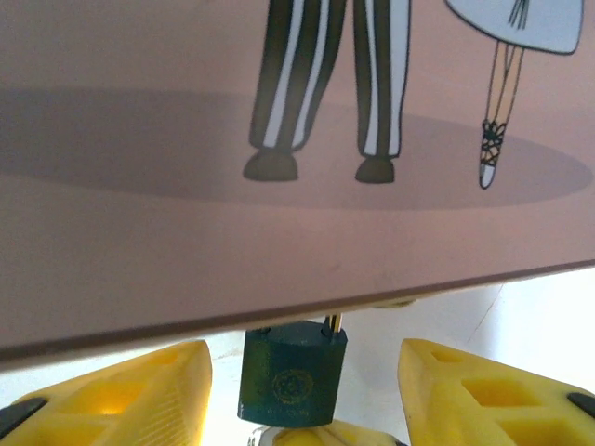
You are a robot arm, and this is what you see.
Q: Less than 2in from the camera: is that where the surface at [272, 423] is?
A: No
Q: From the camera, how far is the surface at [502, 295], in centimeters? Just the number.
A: 23.2
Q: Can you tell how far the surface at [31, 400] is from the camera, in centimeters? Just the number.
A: 6.3
